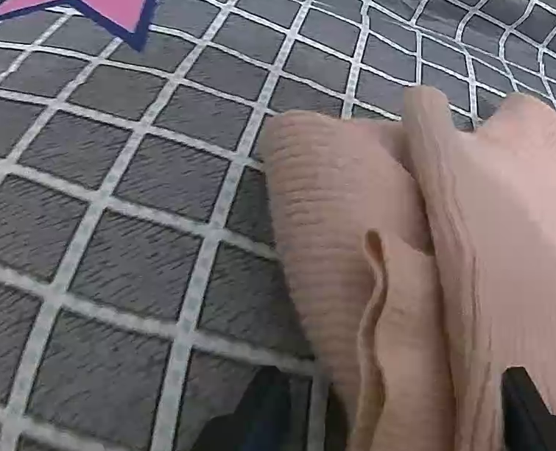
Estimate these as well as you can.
Q: What depth would a depth sensor at the camera report for the spot at pixel 151,58?
A: 8.1 in
Q: Report the depth value at the spot at pixel 410,116.
A: 6.5 in
Q: Tell me how far it is between the spot at pixel 286,252 and the spot at pixel 464,9.
A: 12.1 in
Q: How far is the spot at pixel 151,58 away from the spot at pixel 443,300?
A: 6.9 in
Q: the spot at pixel 464,9 vs the spot at pixel 4,253, which is further away
A: the spot at pixel 464,9
